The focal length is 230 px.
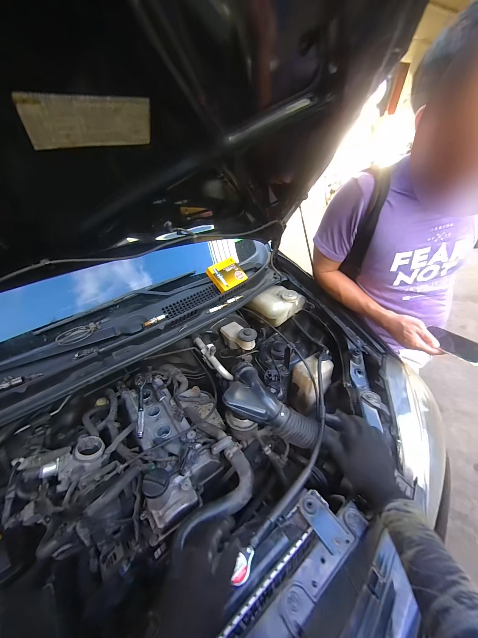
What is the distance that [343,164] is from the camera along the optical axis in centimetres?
104.1

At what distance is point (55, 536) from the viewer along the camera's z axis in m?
0.46

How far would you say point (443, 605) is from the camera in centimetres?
28.4

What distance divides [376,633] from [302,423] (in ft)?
1.09

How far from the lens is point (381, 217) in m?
0.57

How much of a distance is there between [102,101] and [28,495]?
79.5 centimetres

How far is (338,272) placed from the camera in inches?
28.85

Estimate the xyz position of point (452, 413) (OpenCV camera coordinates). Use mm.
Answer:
(1457, 649, 1588)

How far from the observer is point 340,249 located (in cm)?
66.5

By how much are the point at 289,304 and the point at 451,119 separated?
0.55m

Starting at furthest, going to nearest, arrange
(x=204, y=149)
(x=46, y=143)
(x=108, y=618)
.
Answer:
1. (x=108, y=618)
2. (x=204, y=149)
3. (x=46, y=143)

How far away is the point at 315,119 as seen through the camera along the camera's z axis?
0.50m

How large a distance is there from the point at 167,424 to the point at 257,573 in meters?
0.41

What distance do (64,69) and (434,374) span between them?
7.686 ft

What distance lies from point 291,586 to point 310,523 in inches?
3.58

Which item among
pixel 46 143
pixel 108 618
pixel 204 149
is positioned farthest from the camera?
pixel 108 618

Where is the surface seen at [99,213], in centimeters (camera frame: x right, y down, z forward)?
(-25.1, -19.0, 41.8)

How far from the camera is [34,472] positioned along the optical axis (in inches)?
20.52

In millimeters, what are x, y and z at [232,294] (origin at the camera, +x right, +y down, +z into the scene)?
(-19, -77, 728)

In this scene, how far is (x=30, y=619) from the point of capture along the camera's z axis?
393 mm

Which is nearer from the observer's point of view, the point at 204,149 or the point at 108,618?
the point at 204,149

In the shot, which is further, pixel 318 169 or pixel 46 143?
pixel 318 169
